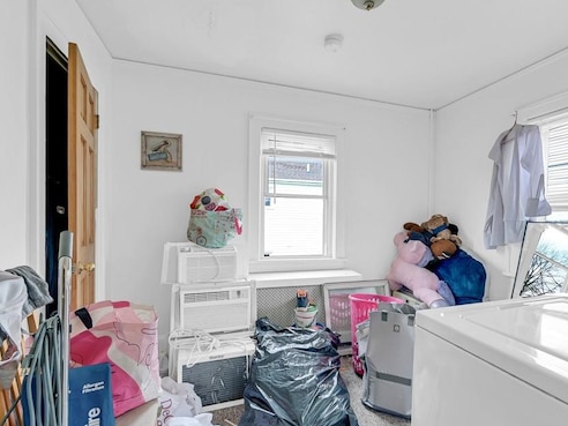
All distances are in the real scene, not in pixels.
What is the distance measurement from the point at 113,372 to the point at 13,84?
1.16 m

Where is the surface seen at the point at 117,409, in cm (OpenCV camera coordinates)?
(-63, 75, 124)

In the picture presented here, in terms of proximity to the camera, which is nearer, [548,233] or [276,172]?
[548,233]

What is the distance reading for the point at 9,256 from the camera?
1.27 meters

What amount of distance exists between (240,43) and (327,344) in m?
2.27

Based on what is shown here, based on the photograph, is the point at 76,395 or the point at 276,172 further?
the point at 276,172

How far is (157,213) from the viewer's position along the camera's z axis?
2.72 metres

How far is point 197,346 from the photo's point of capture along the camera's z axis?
2.11 meters

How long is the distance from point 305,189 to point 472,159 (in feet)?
5.49

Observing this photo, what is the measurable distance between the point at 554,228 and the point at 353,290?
5.60 feet

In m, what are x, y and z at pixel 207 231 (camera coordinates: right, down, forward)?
(-0.58, 0.15, 2.43)

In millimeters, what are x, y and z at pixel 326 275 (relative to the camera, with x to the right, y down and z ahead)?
(417, 602, 2899)

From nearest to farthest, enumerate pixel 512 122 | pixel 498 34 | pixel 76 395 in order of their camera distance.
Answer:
pixel 76 395 → pixel 498 34 → pixel 512 122

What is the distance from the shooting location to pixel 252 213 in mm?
2895

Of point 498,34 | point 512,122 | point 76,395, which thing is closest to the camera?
point 76,395

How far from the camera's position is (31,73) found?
140 cm

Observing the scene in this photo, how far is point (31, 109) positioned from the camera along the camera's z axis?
140 centimetres

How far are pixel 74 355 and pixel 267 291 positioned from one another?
160 cm

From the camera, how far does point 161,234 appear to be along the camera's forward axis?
272 centimetres

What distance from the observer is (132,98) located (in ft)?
8.73

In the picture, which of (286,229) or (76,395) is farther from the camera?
(286,229)

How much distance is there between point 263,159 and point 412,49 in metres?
1.56

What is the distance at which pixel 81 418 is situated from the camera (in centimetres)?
105
